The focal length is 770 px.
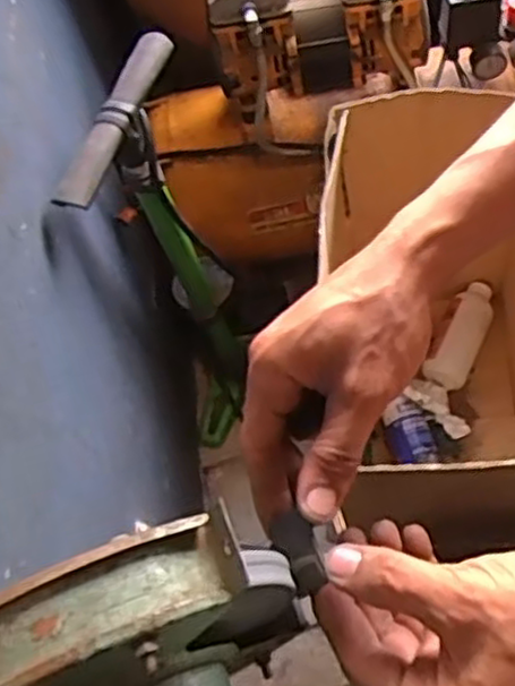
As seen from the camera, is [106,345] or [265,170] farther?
[265,170]

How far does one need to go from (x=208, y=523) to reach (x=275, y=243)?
3.053ft

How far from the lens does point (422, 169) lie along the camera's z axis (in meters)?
1.00

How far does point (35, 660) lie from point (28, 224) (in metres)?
0.49

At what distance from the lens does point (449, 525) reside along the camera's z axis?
0.88 metres

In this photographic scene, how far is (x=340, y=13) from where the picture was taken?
3.169 feet

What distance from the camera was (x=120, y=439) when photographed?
885mm

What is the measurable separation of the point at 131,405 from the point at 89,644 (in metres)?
0.68

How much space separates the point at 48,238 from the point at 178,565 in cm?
52.0

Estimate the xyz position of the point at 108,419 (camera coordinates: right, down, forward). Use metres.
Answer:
(-0.152, 0.074, 0.863)

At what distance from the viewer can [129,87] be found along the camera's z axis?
80.3 centimetres

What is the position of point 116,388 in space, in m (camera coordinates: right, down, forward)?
(-0.153, 0.046, 0.909)

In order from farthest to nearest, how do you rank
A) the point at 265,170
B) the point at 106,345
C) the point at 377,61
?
the point at 265,170 > the point at 377,61 > the point at 106,345

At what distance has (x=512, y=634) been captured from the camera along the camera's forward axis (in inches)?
12.44

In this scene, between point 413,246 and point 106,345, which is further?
point 106,345

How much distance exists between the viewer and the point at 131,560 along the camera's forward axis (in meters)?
0.30

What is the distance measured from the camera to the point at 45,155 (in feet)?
2.58

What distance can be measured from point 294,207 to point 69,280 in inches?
17.55

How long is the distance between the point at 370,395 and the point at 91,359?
52.7cm

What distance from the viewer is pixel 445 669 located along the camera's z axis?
1.112 feet

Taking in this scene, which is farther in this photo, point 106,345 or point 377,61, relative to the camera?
point 377,61

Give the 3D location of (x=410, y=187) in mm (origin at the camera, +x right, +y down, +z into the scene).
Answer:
(207, -211, 1013)

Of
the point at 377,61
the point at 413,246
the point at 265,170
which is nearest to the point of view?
the point at 413,246
